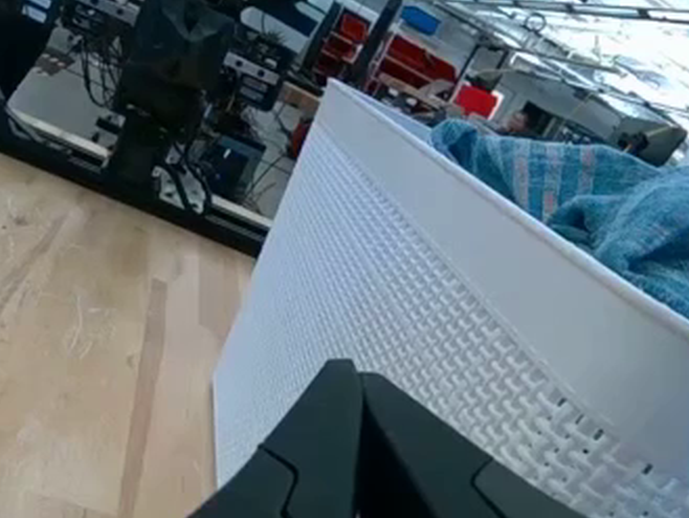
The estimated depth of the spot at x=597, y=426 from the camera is 13 centimeters.
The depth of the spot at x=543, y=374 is 15 centimeters.
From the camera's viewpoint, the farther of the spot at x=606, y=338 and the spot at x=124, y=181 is the spot at x=124, y=181.
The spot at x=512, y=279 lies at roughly 18 centimeters from the camera.
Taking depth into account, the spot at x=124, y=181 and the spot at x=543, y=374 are 64 centimeters apart.
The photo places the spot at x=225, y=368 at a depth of 45 centimeters.
